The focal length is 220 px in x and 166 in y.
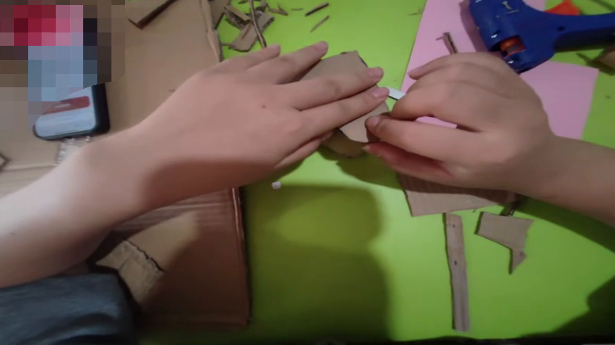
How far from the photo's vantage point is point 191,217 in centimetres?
20.9

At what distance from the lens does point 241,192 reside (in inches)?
8.29

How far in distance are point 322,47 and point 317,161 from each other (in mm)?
115

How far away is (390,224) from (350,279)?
0.073 m

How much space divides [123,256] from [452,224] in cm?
30.6

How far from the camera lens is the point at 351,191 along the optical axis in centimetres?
20.4

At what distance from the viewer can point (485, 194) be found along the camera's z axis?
0.620 ft

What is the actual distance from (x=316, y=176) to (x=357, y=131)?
3.08 inches

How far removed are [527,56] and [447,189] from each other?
0.151m

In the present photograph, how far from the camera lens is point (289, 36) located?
221 millimetres

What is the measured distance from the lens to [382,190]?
20.1cm

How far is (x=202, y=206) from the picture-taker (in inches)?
8.20

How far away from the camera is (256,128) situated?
0.104 meters

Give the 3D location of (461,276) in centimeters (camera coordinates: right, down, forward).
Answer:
(12.7, 11.4, 18.5)

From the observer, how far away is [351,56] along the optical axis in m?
0.155

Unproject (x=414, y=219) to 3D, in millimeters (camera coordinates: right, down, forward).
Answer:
(94, 55, 196)

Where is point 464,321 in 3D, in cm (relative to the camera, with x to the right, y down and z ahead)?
(12.7, 16.0, 18.1)
